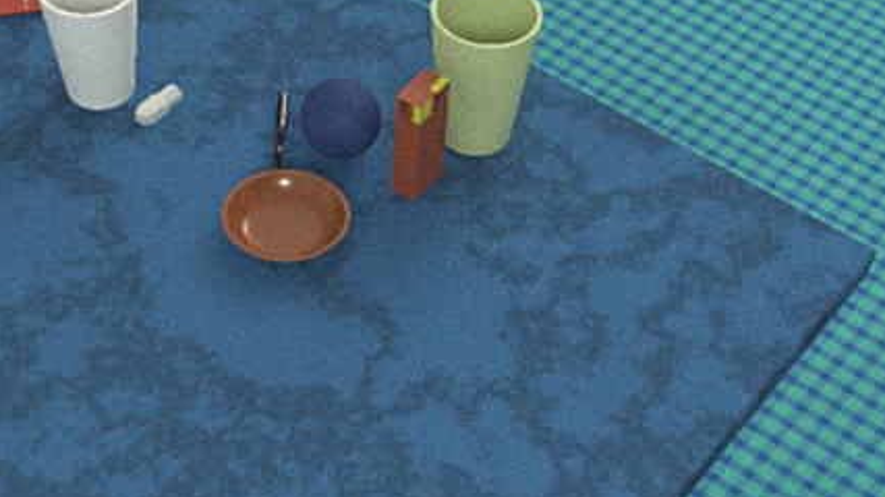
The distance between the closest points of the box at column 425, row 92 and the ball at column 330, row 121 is 23 mm.
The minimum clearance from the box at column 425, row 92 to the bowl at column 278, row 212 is 40 mm.
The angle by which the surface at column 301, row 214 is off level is 2°.
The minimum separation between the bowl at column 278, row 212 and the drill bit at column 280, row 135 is 13 mm.
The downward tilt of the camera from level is 47°.
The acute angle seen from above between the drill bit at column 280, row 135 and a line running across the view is 89°.
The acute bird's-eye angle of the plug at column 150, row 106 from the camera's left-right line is 55°.
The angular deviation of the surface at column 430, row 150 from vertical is 0°.
